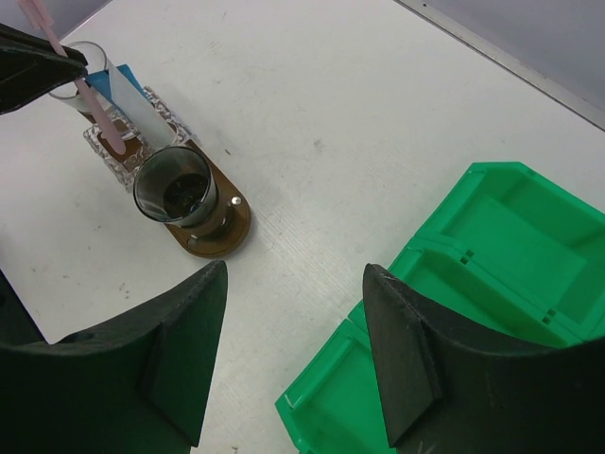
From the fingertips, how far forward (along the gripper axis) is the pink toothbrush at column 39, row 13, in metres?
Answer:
Looking down the gripper's axis, the fingertips are behind the pink toothbrush at column 39, row 13 by 0.228 metres.
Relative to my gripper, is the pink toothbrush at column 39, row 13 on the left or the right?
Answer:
The pink toothbrush at column 39, row 13 lies to the gripper's left.
